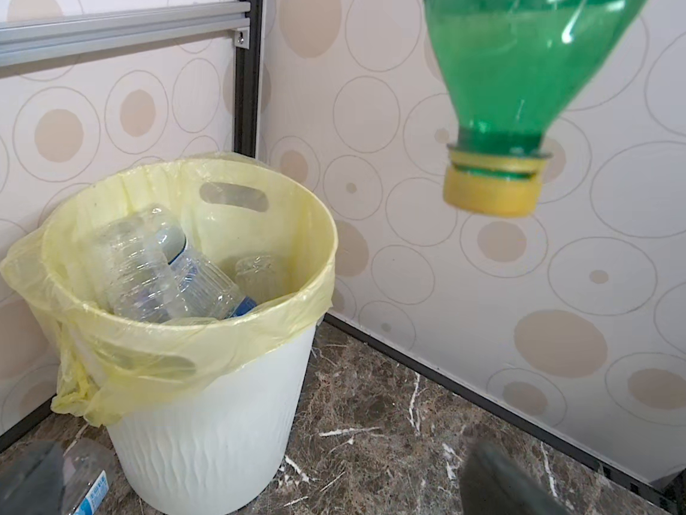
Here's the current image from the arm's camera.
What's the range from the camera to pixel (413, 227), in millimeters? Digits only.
652
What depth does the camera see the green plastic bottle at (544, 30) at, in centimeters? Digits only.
11.4
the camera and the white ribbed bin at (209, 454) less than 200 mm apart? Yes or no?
no
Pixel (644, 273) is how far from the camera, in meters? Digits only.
0.553
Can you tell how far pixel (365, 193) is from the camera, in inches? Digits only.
26.0
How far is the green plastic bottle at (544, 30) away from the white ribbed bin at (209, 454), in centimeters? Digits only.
37.4
